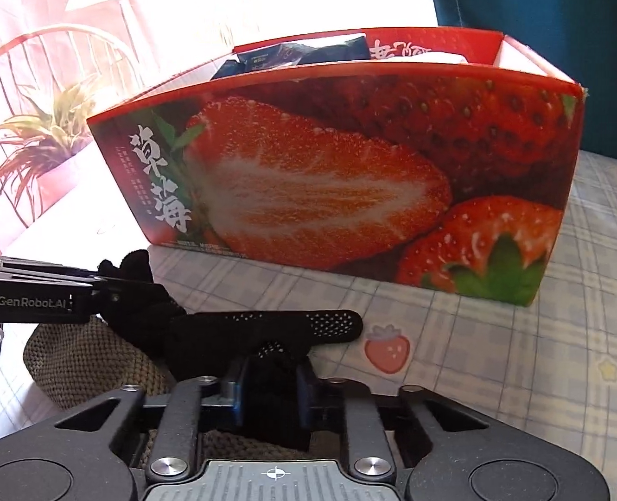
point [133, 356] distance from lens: 16.9cm
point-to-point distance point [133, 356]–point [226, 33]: 84.2cm
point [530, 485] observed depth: 4.4cm
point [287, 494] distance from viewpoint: 4.8cm
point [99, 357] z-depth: 16.6cm
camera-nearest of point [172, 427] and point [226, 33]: point [172, 427]
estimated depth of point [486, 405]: 13.9cm
